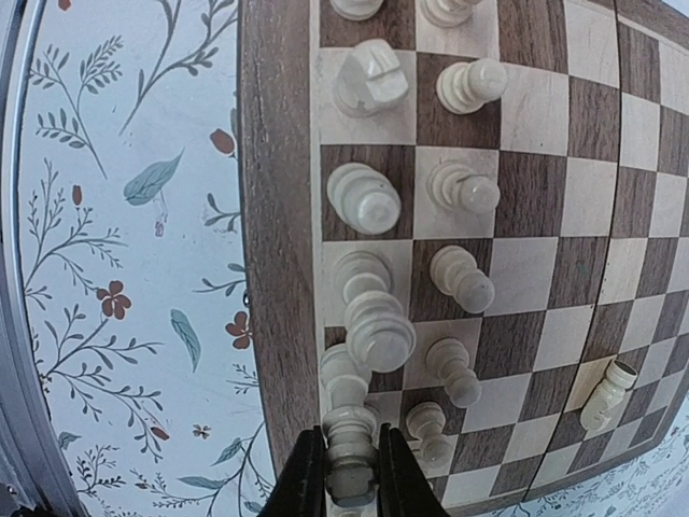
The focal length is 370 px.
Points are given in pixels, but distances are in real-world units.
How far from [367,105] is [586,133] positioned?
3.67 inches

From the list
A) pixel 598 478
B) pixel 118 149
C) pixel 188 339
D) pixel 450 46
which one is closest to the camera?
pixel 450 46

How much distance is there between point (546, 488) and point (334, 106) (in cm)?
24.2

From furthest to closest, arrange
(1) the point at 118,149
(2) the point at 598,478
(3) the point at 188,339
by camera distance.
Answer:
(2) the point at 598,478, (3) the point at 188,339, (1) the point at 118,149

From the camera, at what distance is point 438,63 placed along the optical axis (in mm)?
102

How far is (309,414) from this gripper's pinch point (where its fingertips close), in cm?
4.8

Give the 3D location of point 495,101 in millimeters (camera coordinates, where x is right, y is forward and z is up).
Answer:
(49, 107, 51)

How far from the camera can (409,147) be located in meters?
0.11

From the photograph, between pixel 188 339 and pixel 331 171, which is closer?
pixel 331 171

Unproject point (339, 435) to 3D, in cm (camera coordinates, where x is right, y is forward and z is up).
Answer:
(-0.2, 8.4, -4.5)

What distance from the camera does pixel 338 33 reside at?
0.321ft

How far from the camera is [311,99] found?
0.339ft

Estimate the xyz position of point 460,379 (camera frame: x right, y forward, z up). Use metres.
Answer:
(0.038, 0.113, -0.041)

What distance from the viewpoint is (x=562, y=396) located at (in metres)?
0.15

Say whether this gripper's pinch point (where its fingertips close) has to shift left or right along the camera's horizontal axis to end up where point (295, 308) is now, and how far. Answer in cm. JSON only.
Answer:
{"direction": "left", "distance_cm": 1.9}

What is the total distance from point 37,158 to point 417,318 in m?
0.17

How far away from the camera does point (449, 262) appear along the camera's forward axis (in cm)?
11.4

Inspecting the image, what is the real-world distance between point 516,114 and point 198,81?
4.50 inches

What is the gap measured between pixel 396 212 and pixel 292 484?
0.06m

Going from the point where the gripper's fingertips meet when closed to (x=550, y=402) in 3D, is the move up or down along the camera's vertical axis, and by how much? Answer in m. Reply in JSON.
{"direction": "down", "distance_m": 0.019}

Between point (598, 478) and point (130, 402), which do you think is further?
point (598, 478)

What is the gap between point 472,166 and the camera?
114mm

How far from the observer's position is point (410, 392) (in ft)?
0.45

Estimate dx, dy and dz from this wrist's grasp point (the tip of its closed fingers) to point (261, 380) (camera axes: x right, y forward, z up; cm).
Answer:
(-3.4, 3.8, 0.5)

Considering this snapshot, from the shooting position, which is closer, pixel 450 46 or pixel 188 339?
pixel 450 46

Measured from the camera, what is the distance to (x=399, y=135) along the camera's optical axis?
10.9 cm

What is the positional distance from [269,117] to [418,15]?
0.06 m
